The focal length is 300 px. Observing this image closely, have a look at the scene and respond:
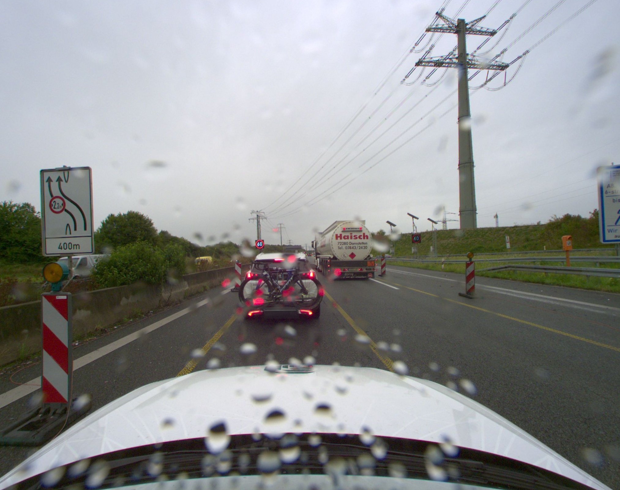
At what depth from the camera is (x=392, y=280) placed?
16278 mm

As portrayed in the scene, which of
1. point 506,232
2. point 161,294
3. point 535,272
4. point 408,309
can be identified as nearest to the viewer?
point 408,309

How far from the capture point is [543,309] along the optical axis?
7960 millimetres

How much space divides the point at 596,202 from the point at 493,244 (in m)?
43.0

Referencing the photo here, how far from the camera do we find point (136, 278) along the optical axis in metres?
7.35

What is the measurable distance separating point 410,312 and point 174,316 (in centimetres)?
586

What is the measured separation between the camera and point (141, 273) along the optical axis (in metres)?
7.40

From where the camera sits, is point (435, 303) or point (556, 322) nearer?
point (556, 322)

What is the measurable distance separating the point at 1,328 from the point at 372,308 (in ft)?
24.6

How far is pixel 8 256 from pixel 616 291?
6615cm

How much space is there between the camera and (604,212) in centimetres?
1780

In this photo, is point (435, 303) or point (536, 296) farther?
point (536, 296)

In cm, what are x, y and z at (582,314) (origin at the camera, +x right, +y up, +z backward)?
(632, -161, -752)

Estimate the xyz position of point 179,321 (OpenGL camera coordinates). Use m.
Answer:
(-3.10, -1.77, -6.71)

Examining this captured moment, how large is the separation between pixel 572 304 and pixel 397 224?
38.6 m

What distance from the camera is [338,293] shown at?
11468mm

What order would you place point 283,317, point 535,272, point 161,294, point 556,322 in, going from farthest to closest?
1. point 535,272
2. point 161,294
3. point 556,322
4. point 283,317

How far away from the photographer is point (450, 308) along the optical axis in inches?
327

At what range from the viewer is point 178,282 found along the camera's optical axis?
9974 mm

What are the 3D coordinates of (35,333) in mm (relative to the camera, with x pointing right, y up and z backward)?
(-4396, -1390, -4324)

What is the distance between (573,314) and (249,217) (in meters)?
10.4

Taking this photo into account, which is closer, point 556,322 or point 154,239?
point 556,322

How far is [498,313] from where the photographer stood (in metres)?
7.53
